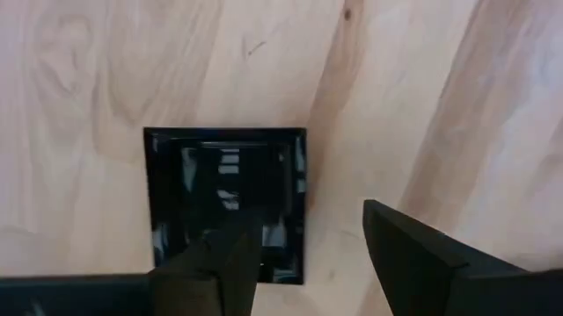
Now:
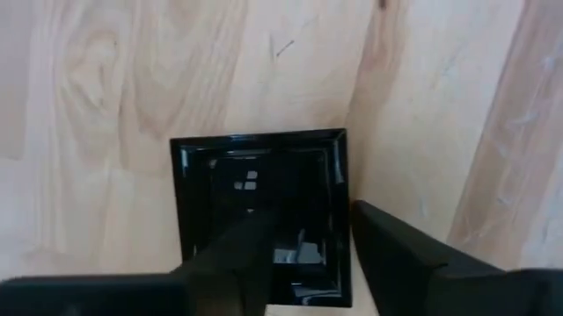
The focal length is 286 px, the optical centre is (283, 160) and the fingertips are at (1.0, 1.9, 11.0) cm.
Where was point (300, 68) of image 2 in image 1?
[270, 68]
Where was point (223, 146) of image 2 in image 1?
[194, 136]
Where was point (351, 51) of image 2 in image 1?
[317, 55]
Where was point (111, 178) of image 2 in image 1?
[82, 162]
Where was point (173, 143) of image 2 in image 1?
[146, 131]
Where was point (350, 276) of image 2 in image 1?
[303, 256]
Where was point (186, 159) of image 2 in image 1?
[158, 147]
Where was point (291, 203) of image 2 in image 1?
[255, 190]
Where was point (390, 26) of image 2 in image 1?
[353, 36]
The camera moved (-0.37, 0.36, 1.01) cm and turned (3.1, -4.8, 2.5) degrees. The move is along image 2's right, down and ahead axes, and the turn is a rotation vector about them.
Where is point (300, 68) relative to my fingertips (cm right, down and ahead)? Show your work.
Match in image 1: (270, 68)
Lens distortion: small
Without the rotation = (270, 68) rotated by (-3.1, 4.8, -2.5) degrees = (290, 85)
Parallax in y = 85 - 68 = 17 px
Pixels from centre = 85 - 160 = -75 px
Depth = (focal length * move down - pixels from centre * move ahead) / parallax = (286 * 0.36 - (-75) * 1.01) / 17 = (102.96 - (-75.75)) / 17 = 178.71 / 17 = 10.5 cm
Right of the camera = (x - centre x) * depth / focal length = (300 - 283) * 10.5 / 286 = 0.6 cm
Down from the camera = (y - centre y) * depth / focal length = (68 - 160) * 10.5 / 286 = -3.4 cm
Offset = (right, down, depth) - fingertips = (0.6, -3.4, 10.5) - (1.0, 1.9, 11.0) = (-0.4, -5.3, -0.5) cm
Would the fingertips close on that exact spot? no
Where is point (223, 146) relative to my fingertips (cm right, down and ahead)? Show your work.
Match in image 1: (194, 136)
Lens distortion: small
Without the rotation = (194, 136) rotated by (-3.1, 4.8, -2.5) degrees = (219, 155)
Parallax in y = 155 - 146 = 9 px, too small to triangulate
Depth ≈ 10.3 cm
Right of the camera = (x - centre x) * depth / focal length = (223 - 283) * 10.3 / 286 = -2.2 cm
Down from the camera = (y - centre y) * depth / focal length = (146 - 160) * 10.3 / 286 = -0.5 cm
Offset = (right, down, depth) - fingertips = (-2.2, -0.5, 10.3) - (1.0, 1.9, 11.0) = (-3.2, -2.4, -0.7) cm
Would the fingertips close on that exact spot? no
